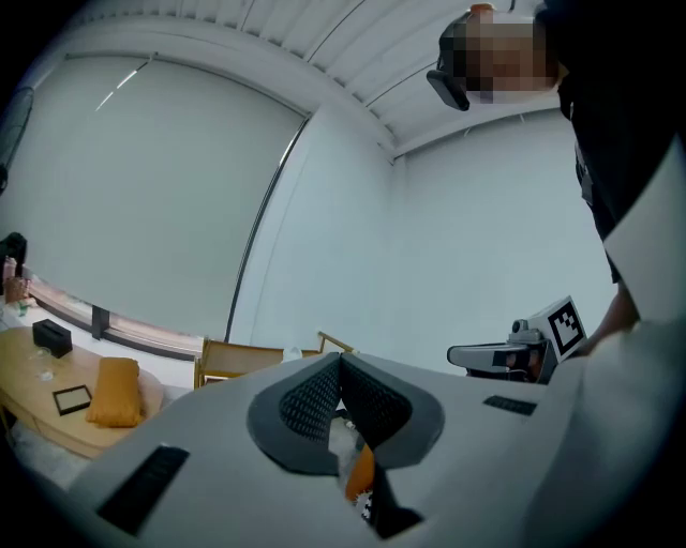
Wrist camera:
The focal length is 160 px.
In the depth comparison of the point at (254,140) and the point at (221,350), the closer one is the point at (221,350).
The depth at the point at (386,147) is 147cm.
In camera coordinates, the point at (472,151) has a depth of 100cm.
In terms of distance to the camera, between the point at (397,206) and the point at (303,163) the larger belongs to the point at (397,206).
Relative to the camera, the point at (286,254) sits at a depth of 91cm.
The vector from the point at (303,163) to the point at (472,151) has a length of 147cm.
